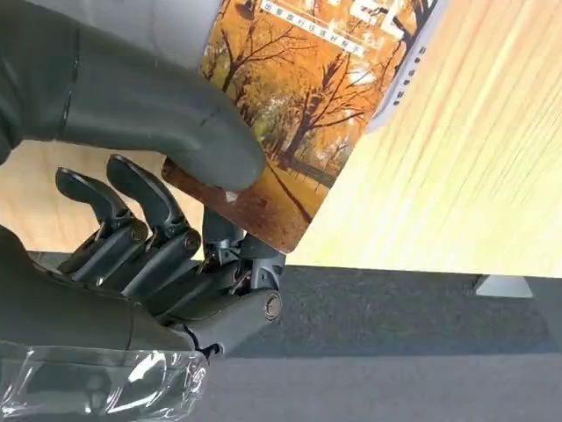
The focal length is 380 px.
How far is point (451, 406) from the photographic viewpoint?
1864mm

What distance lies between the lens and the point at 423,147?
169 millimetres

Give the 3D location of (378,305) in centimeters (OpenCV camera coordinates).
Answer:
(35.1, 34.6, 141.6)

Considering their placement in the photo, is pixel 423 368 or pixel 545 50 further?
pixel 423 368

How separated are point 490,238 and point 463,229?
1.9 cm

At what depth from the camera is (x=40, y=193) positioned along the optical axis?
16.0 cm

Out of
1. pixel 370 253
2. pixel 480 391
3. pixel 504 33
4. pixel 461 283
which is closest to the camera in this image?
pixel 504 33

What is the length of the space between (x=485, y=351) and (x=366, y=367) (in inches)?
20.27

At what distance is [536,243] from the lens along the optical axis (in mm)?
213

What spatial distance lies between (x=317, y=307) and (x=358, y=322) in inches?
7.57

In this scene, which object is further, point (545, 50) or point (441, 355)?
point (441, 355)

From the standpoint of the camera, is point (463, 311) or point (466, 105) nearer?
point (466, 105)

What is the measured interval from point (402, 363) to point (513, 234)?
160.0cm

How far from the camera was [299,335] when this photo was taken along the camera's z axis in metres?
1.433

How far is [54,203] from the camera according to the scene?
0.536ft

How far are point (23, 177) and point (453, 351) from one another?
1.795 m

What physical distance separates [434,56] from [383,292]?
132.2 centimetres

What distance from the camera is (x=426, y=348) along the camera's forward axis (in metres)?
1.595

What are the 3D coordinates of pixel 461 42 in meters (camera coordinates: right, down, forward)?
(0.067, -0.063, 0.147)

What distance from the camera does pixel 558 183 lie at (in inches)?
7.58

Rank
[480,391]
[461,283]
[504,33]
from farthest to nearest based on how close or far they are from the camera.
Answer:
[480,391]
[461,283]
[504,33]

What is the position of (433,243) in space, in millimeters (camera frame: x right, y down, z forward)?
(77, 16, 200)

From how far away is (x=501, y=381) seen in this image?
180.5 centimetres
